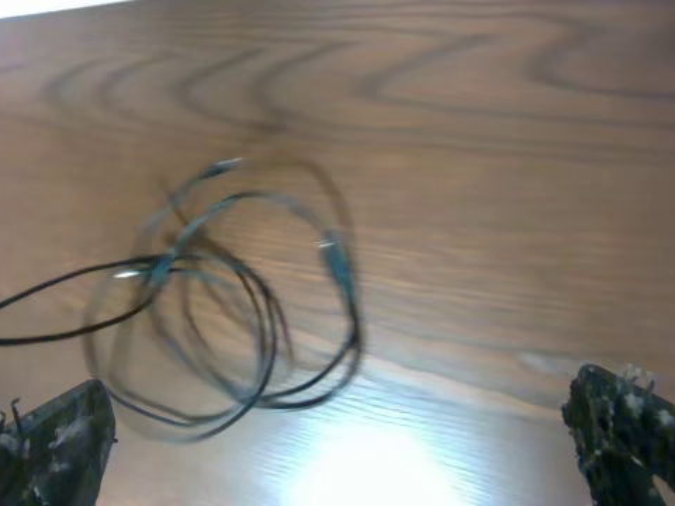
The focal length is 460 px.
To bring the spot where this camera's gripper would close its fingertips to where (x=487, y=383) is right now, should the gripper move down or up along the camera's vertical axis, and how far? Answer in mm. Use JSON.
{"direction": "down", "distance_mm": 63}

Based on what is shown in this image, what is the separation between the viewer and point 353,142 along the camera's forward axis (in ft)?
1.284

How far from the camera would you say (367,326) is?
37.9cm

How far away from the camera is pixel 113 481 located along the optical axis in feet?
1.534

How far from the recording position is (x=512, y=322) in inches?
13.36

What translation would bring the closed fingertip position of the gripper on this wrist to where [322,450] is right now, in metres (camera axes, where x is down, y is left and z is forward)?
(0.133, 0.010, 0.292)

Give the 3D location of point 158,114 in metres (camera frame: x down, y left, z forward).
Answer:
(-0.145, 0.187, 0.470)

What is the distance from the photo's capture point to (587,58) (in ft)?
1.086

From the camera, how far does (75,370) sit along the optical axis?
0.494 m

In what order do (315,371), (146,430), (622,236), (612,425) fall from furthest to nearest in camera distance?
(146,430)
(315,371)
(622,236)
(612,425)

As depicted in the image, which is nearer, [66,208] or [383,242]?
[383,242]

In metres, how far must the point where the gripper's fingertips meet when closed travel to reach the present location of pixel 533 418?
0.289

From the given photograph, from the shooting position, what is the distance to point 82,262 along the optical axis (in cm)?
49.8

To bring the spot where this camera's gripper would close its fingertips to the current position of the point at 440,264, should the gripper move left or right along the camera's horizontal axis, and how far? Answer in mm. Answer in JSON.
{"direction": "right", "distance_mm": 83}

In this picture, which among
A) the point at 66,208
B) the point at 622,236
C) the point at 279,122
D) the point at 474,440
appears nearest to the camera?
the point at 622,236

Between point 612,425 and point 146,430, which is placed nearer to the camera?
point 612,425

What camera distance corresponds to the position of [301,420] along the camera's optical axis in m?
0.395

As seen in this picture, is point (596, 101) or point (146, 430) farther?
point (146, 430)

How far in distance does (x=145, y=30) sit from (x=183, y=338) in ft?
1.086

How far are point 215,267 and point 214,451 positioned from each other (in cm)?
17.3

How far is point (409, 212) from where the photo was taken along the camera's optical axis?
1.218ft

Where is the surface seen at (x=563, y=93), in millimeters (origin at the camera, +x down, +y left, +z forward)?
(-117, -165, 335)

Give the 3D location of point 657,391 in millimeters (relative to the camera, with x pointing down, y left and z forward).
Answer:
(92, -212, 305)

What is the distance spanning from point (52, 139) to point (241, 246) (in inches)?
11.59

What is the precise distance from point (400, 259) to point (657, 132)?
0.198 m

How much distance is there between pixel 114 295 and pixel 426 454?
1.142ft

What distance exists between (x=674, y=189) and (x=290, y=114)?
0.301 m
